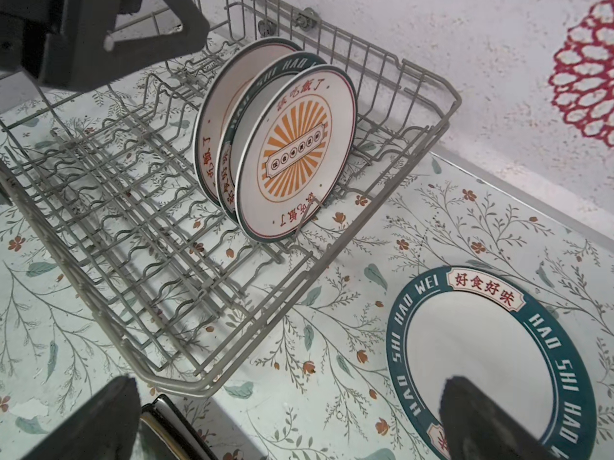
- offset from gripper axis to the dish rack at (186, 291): left: 11.0 cm, then down: 14.4 cm
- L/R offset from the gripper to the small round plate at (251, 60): left: 3.2 cm
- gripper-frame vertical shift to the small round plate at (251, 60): up: 6.7 cm
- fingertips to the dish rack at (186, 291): 28.2 cm
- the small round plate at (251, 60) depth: 29.3 cm
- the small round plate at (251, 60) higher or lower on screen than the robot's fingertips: higher
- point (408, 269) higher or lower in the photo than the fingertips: higher
